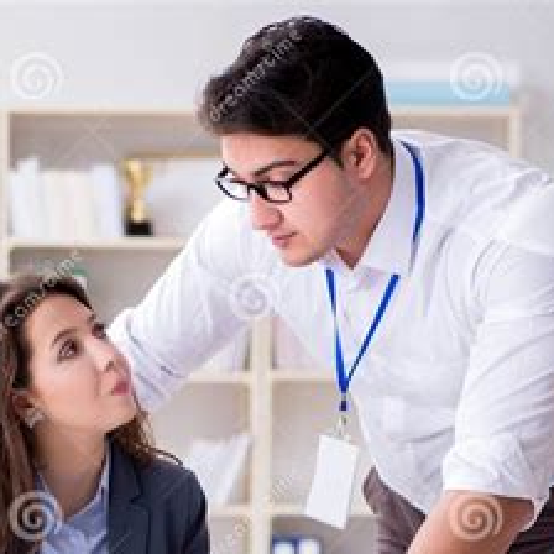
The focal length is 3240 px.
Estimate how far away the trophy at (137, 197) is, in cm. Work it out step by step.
Endpoints: (137, 157), (137, 236)
Physical size ≈ 21.5 cm
Apparent size = 236 - 157 = 79 px
Distance from the camera = focal length · physical size / apparent size = 3240 · 21.5 / 79 = 881.8 cm
